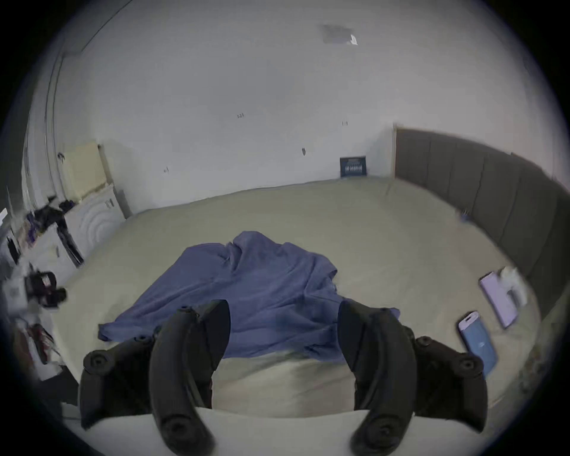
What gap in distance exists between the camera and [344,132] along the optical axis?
0.884 metres

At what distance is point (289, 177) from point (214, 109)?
0.658 metres

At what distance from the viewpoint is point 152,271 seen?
17.37 inches

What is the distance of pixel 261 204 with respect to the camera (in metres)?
0.791

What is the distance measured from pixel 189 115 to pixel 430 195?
1.401 meters

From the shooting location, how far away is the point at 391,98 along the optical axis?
2.355ft

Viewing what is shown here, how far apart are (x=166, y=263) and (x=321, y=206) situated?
61.6 cm

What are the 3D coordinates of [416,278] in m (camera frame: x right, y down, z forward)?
(0.296, 0.114, 0.295)

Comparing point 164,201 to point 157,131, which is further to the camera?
point 164,201

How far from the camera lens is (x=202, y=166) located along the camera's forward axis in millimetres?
987

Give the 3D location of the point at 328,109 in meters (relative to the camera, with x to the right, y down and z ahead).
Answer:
(0.258, -0.704, 0.815)

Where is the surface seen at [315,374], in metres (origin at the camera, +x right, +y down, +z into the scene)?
(0.046, 0.226, 0.194)

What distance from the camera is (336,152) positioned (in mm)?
950

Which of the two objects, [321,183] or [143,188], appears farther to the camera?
[143,188]

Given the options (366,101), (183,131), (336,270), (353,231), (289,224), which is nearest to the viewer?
(336,270)

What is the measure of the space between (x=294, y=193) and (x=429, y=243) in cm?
64.4

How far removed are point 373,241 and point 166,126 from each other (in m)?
1.347

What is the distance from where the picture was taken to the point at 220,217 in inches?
28.76

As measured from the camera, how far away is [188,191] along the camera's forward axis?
1.073 metres

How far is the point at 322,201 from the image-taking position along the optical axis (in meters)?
0.709

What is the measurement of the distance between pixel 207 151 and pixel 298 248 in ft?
3.011

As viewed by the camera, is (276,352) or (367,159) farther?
(367,159)

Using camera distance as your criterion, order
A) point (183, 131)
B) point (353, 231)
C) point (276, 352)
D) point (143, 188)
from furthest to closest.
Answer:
1. point (143, 188)
2. point (183, 131)
3. point (353, 231)
4. point (276, 352)
